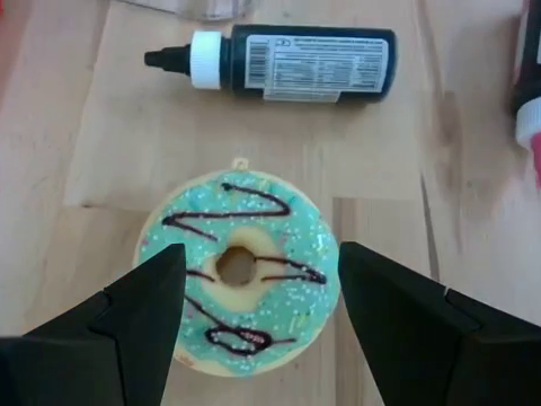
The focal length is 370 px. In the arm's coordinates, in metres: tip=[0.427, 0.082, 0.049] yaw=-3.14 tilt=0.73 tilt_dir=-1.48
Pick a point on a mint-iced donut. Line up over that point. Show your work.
Mint-iced donut: pixel (251, 323)
Where the gripper would land: (270, 278)
Offset right in the picture: about -0.007 m
Offset up in the picture: about -0.015 m
Picture right, in the arm's axes = (cos(yaw), sin(yaw)) = (cos(-3.14), sin(-3.14)) = (-1.000, -0.002)
Picture up, in the arm's axes = (-sin(yaw), cos(yaw)) = (0.002, -1.000)
Move = offset right * picture right + offset up * picture up = -0.007 * (-1.000, -0.002) + (-0.015) * (0.002, -1.000) = (0.007, 0.015) m
Target = tip + move = (0.427, 0.082) + (0.007, 0.015) = (0.434, 0.097) m
Distance to move = sqrt(0.007^2 + 0.015^2) = 0.017 m
Lined up before the move (within 0.02 m)? 0.017 < 0.02, so yes
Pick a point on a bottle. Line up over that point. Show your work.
Bottle: pixel (278, 62)
Where the gripper would land: (270, 278)
Offset right in the picture: about 0.006 m
Offset up in the picture: about 0.098 m
Picture right, in the arm's axes = (cos(yaw), sin(yaw)) = (cos(-3.14), sin(-3.14)) = (-1.000, -0.002)
Picture up, in the arm's axes = (-sin(yaw), cos(yaw)) = (0.002, -1.000)
Move = offset right * picture right + offset up * picture up = 0.006 * (-1.000, -0.002) + 0.098 * (0.002, -1.000) = (-0.006, -0.098) m
Target = tip + move = (0.427, 0.082) + (-0.006, -0.098) = (0.421, -0.016) m
Distance to move = sqrt((-0.006)^2 + (-0.098)^2) = 0.098 m
Lined up before the move (within 0.02 m)? 0.098 >= 0.02, so no
